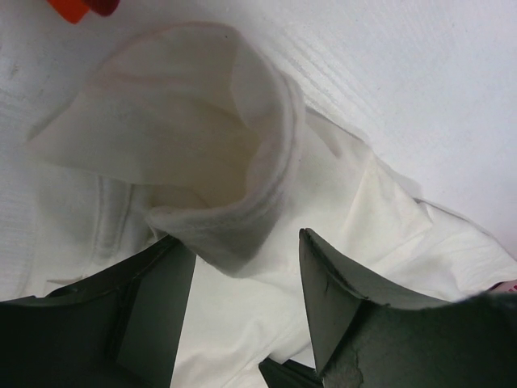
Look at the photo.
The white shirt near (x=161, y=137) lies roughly 0.059 m from the fingertips.
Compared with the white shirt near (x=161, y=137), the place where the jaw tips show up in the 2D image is lower.
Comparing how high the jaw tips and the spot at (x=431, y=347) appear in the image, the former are higher.
